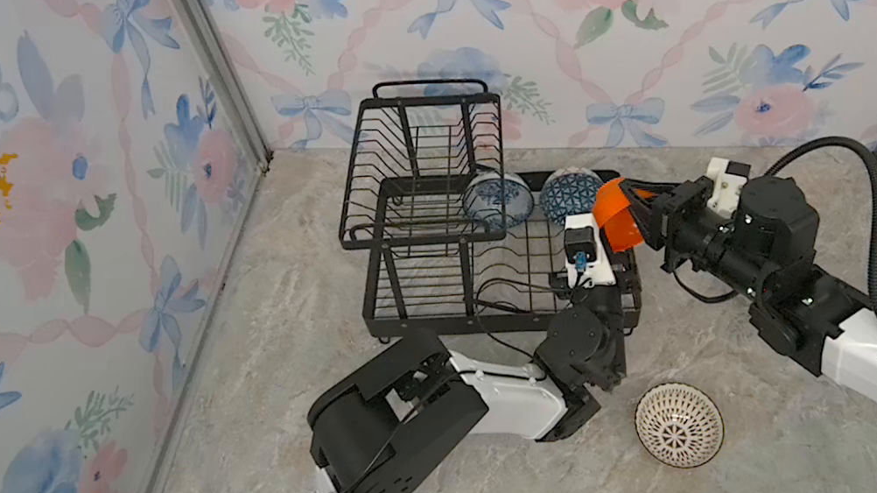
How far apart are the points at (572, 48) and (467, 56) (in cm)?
17.7
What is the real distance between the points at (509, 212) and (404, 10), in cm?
36.6
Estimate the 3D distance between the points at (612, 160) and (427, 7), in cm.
43.0
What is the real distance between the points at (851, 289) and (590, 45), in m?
0.64
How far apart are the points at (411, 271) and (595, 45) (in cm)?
48.0
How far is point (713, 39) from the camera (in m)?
1.07
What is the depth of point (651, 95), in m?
1.16
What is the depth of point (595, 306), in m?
0.73
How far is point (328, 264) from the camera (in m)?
1.07
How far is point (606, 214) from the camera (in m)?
0.74
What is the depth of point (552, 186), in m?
1.10
